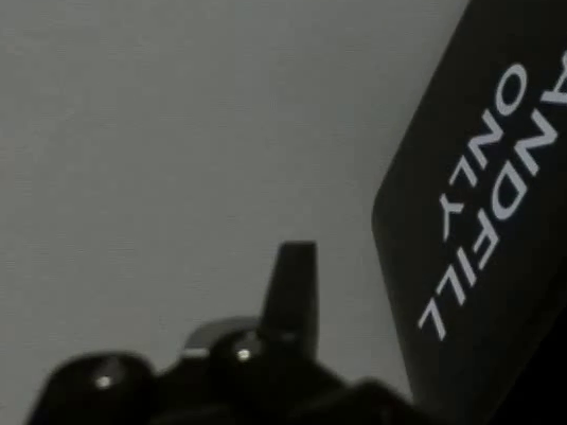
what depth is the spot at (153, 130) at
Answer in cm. It's about 32.8 centimetres away.
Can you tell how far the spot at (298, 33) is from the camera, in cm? About 31.2 centimetres.
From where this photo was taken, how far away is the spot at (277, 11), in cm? It's 30.7 centimetres away.
